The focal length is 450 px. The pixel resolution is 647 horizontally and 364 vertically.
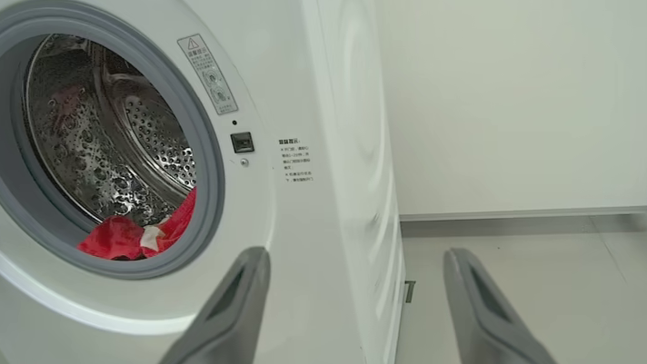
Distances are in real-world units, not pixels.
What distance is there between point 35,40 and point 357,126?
0.392 m

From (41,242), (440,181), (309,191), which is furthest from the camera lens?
(440,181)

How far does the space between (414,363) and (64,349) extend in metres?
0.561

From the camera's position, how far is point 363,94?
0.638 metres

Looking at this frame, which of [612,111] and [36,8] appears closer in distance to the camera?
[36,8]

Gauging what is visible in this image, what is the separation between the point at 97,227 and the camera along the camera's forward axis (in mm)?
622

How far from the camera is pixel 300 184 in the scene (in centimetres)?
45.5

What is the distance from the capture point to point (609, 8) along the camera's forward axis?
847 mm

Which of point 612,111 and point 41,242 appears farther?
point 612,111

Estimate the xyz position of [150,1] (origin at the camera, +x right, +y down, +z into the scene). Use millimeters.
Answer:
(-155, -160, 429)

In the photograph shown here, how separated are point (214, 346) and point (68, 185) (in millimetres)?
666

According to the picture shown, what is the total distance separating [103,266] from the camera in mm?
573

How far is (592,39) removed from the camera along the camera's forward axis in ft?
2.860

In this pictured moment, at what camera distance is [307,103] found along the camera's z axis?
424mm

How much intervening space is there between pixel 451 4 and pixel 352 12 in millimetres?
410

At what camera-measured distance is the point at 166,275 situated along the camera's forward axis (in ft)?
1.847

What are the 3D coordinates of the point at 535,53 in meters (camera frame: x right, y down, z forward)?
(0.415, -0.252, 0.902)

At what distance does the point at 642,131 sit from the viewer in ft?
3.001

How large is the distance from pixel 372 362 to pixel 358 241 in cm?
16.5

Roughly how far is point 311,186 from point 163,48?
19.0 cm

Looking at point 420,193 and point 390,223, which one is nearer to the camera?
point 390,223

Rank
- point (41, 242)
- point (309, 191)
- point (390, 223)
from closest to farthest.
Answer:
point (309, 191)
point (41, 242)
point (390, 223)

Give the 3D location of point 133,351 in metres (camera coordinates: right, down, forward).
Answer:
(-0.269, 0.237, 0.600)
